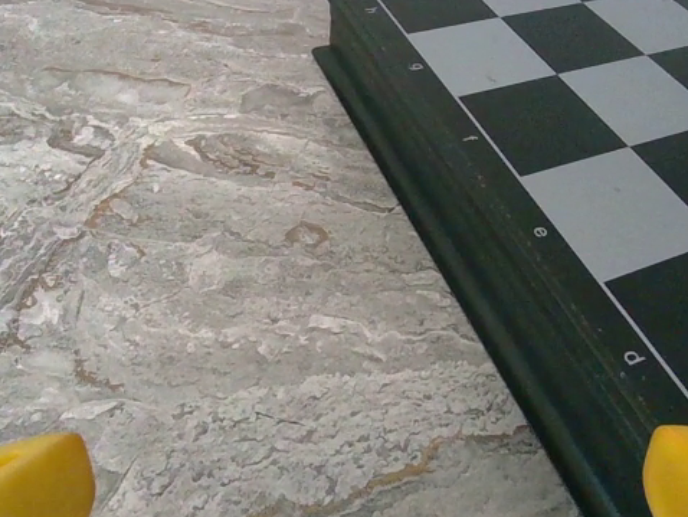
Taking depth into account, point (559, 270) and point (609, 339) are 21 mm apart.
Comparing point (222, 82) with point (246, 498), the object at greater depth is point (222, 82).
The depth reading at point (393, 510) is 146 mm.
